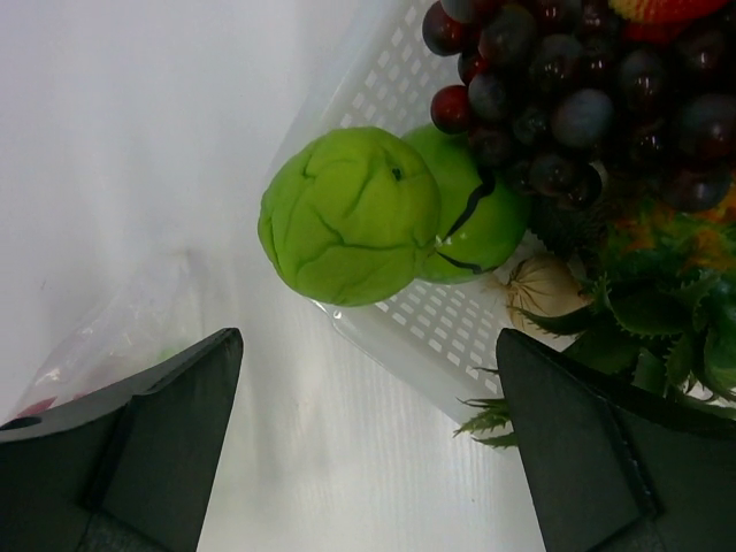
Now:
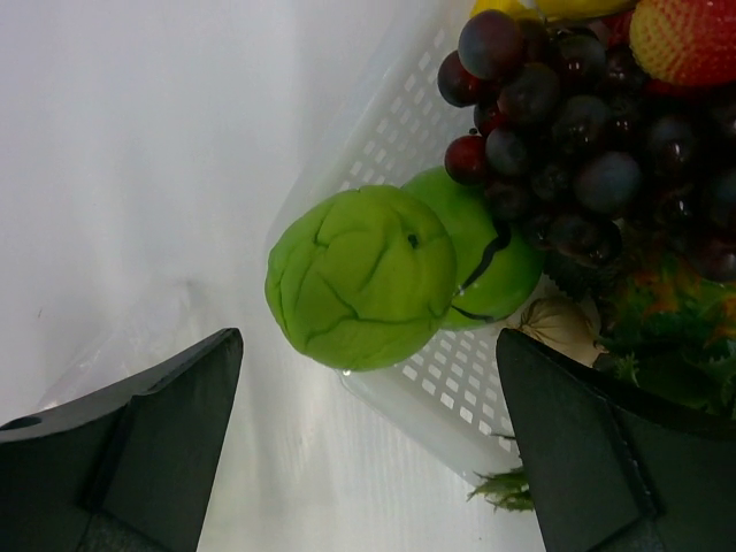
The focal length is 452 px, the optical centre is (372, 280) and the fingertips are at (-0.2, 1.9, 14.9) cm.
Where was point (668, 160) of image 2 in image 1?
[639, 94]
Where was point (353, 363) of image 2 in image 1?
[341, 294]
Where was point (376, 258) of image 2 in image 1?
[361, 186]
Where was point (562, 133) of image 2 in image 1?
[539, 72]
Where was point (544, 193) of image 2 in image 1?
[524, 137]
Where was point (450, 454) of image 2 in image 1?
[437, 394]
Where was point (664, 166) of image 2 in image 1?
[635, 100]
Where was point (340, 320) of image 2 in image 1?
[327, 246]
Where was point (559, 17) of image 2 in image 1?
out of view
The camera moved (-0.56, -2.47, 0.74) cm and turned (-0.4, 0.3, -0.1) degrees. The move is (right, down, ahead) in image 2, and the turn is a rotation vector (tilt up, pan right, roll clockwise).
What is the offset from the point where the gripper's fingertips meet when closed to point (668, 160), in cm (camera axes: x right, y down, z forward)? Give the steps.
Same point in image 1: (639, 94)
Lens distortion: small
Corrected for the turn = (639, 94) rotated by (0.4, -0.3, 0.1) degrees = (637, 91)
Shift in y = 91 - 160 = -69 px
Pixels from centre = 91 - 280 = -189 px
Depth = (focal length × move down - pixels from centre × move ahead) / shift = (452 × (-2.47) - (-189) × 0.74) / (-69) = (-1116.44 - (-139.86)) / (-69) = -976.58 / (-69) = 14.2 cm
Right of the camera = (x - centre x) × depth / focal length = (668 - 372) × 14.2 / 452 = 9.3 cm
Down from the camera = (y - centre y) × depth / focal length = (160 - 280) × 14.2 / 452 = -3.8 cm
Offset = (right, down, depth) - fingertips = (9.3, -3.8, 14.2) - (-0.2, 1.9, 14.9) = (9.5, -5.7, -0.7) cm
Would the fingertips close on that exact spot? no
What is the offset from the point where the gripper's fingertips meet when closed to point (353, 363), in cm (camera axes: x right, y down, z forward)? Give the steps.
Same point in image 1: (341, 294)
Lens distortion: small
Corrected for the turn = (341, 294) rotated by (0.4, -0.3, 0.1) degrees = (339, 291)
Shift in y = 291 - 363 = -72 px
Pixels from centre = 291 - 280 = 11 px
Depth = (focal length × move down - pixels from centre × move ahead) / shift = (452 × (-2.47) - 11 × 0.74) / (-72) = (-1116.44 - 8.14) / (-72) = -1124.58 / (-72) = 15.6 cm
Right of the camera = (x - centre x) × depth / focal length = (353 - 372) × 15.6 / 452 = -0.7 cm
Down from the camera = (y - centre y) × depth / focal length = (363 - 280) × 15.6 / 452 = 2.9 cm
Offset = (right, down, depth) - fingertips = (-0.7, 2.9, 15.6) - (-0.2, 1.9, 14.9) = (-0.5, 1.0, 0.7) cm
Would the fingertips close on that exact spot? maybe
